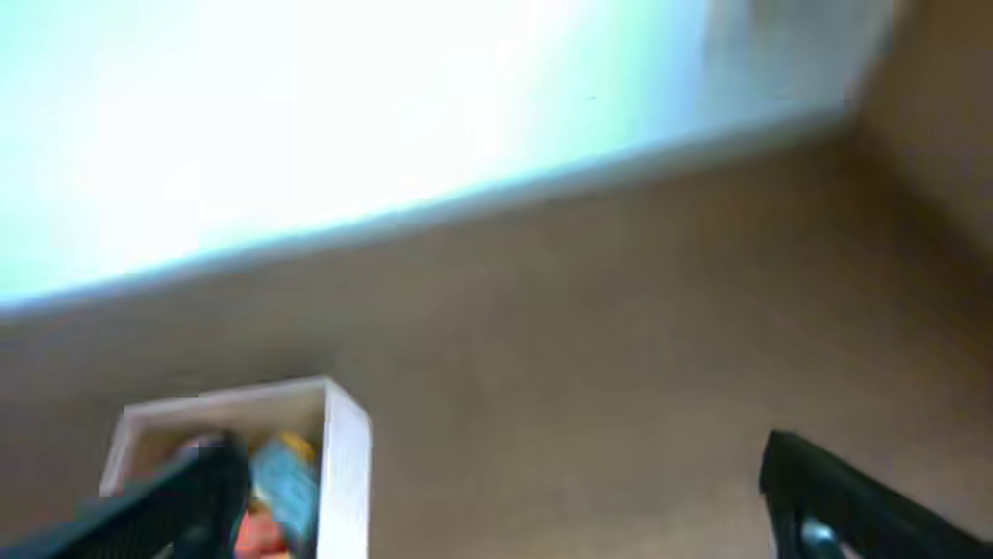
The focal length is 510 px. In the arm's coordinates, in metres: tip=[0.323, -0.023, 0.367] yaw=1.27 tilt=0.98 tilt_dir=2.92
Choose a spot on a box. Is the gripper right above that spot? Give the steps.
Box: at (304, 406)
Where the gripper would land: (546, 557)
Error right in the picture ≈ -0.192 m
Error up in the picture ≈ 0.105 m
Picture right, in the arm's axes = (cos(yaw), sin(yaw)) = (cos(1.27), sin(1.27)) = (0.296, 0.955)
Picture up, in the arm's axes = (-sin(yaw), cos(yaw)) = (-0.955, 0.296)
Move = error right * picture right + error up * picture up = -0.192 * (0.296, 0.955) + 0.105 * (-0.955, 0.296) = (-0.157, -0.152) m
New position = tip + move = (0.323, -0.023) + (-0.157, -0.152) = (0.166, -0.175) m
Distance to move = sqrt((-0.157)^2 + (-0.152)^2) = 0.219 m
Lined up (within 0.02 m)? 0.219 >= 0.02, so no
